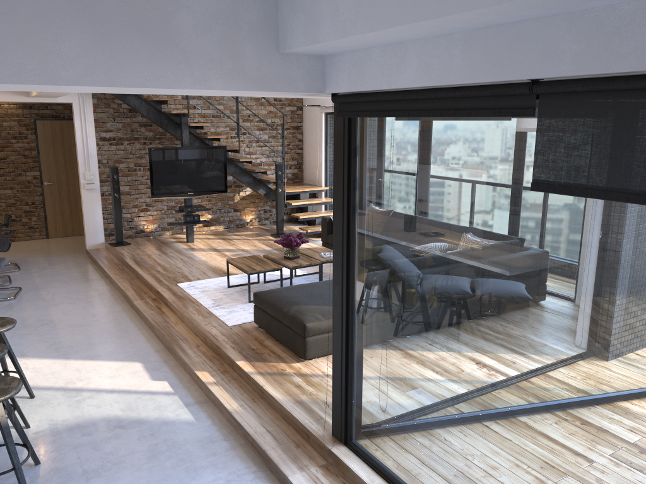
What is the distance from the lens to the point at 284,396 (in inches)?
156

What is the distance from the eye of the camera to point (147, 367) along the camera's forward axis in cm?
490

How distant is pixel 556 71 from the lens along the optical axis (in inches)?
68.0

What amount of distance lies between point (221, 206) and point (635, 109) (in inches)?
344

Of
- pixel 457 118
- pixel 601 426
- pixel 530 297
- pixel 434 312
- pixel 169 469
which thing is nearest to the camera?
pixel 601 426

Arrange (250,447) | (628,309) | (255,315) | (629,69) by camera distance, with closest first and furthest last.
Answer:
1. (629,69)
2. (628,309)
3. (250,447)
4. (255,315)

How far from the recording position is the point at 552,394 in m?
2.08

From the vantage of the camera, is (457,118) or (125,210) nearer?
(457,118)

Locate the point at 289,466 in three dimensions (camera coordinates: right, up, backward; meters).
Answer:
(-0.20, -1.29, -3.34)

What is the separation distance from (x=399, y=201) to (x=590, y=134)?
110cm

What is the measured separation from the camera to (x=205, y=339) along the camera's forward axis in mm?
5144

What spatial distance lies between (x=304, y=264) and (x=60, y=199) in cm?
611

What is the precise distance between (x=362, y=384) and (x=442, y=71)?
71.2 inches

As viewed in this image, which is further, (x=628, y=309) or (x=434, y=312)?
(x=434, y=312)

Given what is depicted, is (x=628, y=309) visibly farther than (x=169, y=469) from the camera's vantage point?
No

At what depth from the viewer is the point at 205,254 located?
812cm

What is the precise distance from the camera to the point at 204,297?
615cm

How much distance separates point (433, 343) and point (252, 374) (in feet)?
6.79

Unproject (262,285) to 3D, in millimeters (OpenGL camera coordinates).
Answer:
(-720, -410, -6620)

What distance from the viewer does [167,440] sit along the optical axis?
379 cm

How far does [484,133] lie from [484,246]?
0.45m

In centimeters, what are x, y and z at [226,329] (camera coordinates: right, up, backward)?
(-91, -74, -525)

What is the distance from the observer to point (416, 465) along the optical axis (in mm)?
2850
